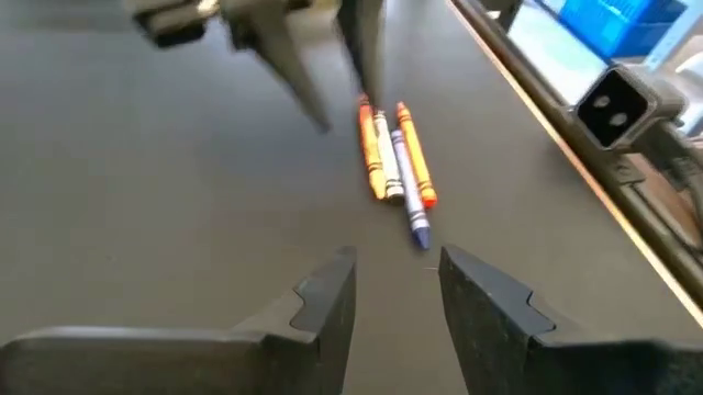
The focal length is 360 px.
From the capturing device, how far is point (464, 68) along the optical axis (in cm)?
31.2

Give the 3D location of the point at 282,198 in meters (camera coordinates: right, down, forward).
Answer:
(-0.042, -0.002, 0.208)

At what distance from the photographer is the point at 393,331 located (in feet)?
0.538

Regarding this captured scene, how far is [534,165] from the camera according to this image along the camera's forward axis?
0.247m

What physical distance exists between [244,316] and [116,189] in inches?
4.38

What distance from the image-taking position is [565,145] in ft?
0.862

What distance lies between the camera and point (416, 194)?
20.8 centimetres

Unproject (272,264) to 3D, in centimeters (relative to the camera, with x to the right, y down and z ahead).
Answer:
(-4.1, 3.2, 18.0)

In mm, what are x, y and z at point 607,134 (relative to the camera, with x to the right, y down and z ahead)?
(171, -45, 238)

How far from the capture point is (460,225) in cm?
20.7

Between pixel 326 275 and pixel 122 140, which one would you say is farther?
pixel 122 140

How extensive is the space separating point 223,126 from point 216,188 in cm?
5.3

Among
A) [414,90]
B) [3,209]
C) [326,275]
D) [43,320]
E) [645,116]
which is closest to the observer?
[326,275]

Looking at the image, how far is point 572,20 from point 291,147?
2695 mm

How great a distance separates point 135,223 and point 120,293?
0.135 feet

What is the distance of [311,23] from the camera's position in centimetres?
32.9

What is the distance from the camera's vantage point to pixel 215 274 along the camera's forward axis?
6.80 inches

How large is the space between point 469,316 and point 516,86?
28.1 centimetres

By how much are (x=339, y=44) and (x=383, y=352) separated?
0.260m

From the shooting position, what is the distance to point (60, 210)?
189 mm

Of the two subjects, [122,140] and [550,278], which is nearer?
[550,278]

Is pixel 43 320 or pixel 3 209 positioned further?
pixel 3 209

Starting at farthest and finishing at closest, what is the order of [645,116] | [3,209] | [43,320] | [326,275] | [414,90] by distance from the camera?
1. [414,90]
2. [645,116]
3. [3,209]
4. [43,320]
5. [326,275]
